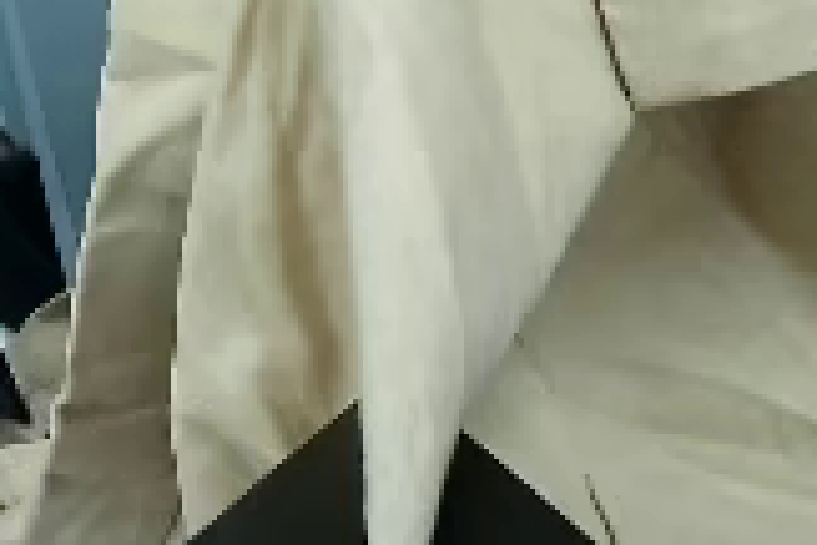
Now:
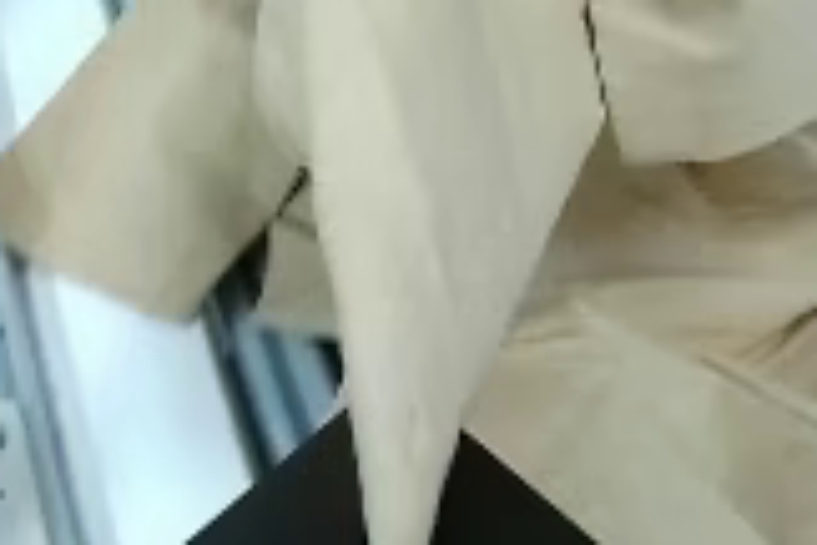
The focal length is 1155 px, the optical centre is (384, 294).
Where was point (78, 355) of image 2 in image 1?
out of view
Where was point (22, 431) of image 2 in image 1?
out of view
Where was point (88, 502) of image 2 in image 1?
out of view
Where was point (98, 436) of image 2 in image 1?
out of view
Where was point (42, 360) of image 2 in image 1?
out of view
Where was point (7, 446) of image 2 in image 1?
out of view
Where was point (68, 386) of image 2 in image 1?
out of view
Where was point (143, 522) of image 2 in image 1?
out of view
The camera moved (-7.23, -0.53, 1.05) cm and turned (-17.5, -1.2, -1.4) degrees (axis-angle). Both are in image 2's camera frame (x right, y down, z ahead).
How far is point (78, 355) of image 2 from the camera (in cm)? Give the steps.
Same point in image 1: out of view, so can't triangulate
Depth ~ 53.5 cm
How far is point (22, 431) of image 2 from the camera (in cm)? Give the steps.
Same point in image 1: out of view, so can't triangulate
Depth ~ 52.2 cm
